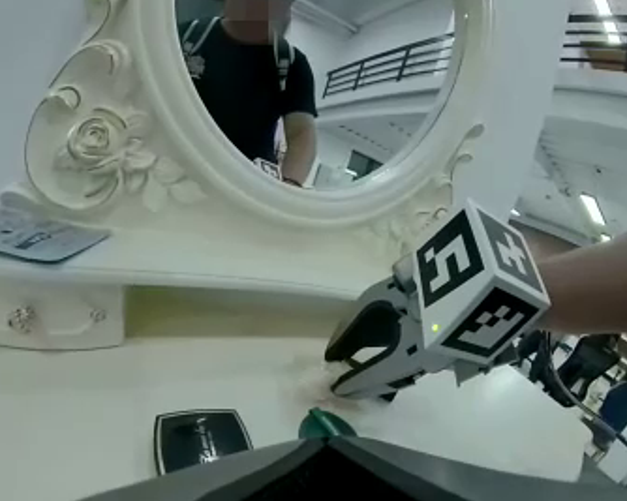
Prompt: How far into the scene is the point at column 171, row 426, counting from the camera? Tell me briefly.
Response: 16.1 cm, roughly.

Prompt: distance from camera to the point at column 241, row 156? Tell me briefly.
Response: 34.1 cm, roughly.

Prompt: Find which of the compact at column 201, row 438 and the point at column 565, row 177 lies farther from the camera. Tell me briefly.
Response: I'd go with the point at column 565, row 177.

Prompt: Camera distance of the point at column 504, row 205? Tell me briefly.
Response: I'd estimate 67.0 cm.

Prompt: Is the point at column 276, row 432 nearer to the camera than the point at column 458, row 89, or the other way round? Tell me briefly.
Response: Closer: the point at column 276, row 432

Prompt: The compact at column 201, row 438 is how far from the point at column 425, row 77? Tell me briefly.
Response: The distance is about 503.4 cm.

